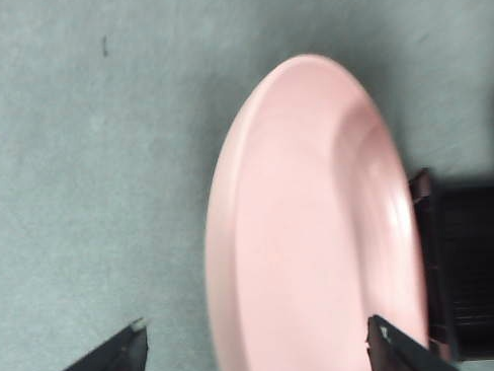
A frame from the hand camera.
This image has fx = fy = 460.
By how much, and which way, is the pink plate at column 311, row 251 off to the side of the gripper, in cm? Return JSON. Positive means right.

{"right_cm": 2.7}

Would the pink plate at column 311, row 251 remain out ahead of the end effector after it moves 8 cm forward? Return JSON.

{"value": true}

